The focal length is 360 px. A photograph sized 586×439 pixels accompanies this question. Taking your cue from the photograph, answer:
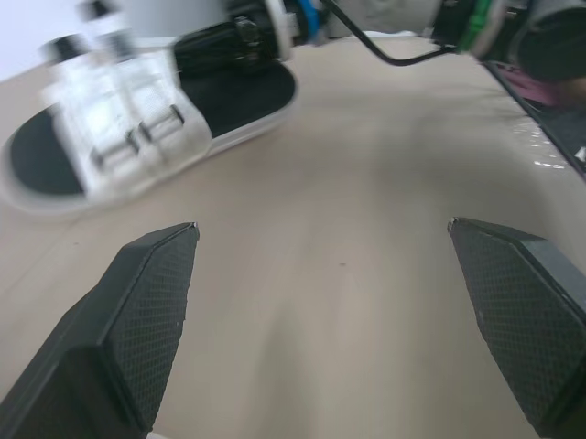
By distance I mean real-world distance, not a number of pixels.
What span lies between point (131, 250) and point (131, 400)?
0.028 m

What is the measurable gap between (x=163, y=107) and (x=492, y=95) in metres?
0.320

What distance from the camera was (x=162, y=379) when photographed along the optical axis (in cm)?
7.3

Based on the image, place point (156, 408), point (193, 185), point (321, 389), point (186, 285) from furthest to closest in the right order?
point (193, 185)
point (321, 389)
point (186, 285)
point (156, 408)

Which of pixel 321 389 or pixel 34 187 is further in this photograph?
pixel 34 187

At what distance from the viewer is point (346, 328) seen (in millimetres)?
180

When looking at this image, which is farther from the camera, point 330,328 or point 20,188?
point 20,188

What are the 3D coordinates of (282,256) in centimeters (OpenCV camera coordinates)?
(-0.8, 2.4, 21.6)

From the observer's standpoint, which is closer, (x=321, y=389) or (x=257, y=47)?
(x=321, y=389)

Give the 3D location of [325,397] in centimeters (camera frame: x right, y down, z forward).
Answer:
(1.3, 8.0, 15.7)

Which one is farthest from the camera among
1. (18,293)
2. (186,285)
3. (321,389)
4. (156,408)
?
(18,293)

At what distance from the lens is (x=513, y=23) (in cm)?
25.1

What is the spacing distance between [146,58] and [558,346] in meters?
0.305

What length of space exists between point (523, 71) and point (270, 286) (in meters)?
0.248

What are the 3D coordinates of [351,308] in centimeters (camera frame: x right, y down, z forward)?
(2.9, 4.8, 18.8)

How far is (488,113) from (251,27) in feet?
0.764

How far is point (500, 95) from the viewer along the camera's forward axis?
36.8 cm

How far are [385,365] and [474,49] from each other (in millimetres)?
243

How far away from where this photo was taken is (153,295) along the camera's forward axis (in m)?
0.070

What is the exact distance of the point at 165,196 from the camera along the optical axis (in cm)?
28.0

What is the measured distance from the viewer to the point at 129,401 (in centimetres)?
6.1

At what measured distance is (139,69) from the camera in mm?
272

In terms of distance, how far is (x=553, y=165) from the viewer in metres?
0.277
